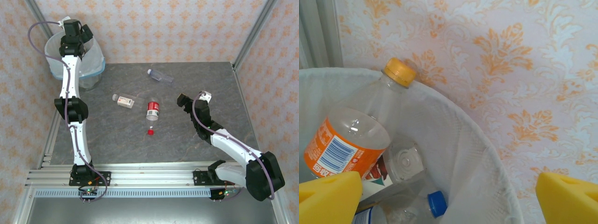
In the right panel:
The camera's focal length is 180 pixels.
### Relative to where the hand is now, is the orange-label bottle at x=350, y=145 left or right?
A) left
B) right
A

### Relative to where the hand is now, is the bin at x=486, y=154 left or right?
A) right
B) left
A

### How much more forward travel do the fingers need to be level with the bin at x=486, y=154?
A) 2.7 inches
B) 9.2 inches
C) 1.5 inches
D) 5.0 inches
A

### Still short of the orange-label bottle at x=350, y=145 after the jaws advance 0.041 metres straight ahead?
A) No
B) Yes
B

